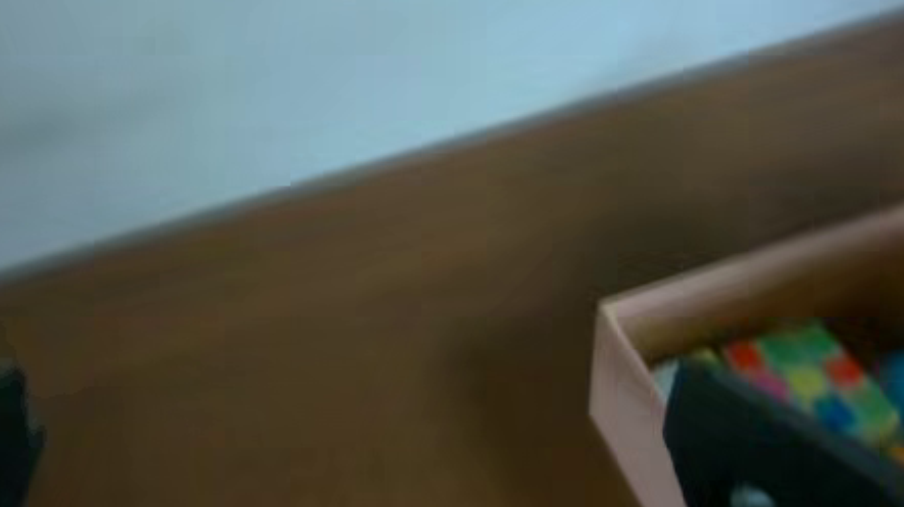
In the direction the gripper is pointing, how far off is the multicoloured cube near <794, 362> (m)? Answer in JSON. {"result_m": 0.190}
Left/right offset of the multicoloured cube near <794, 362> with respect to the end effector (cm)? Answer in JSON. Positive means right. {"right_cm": 22.6}
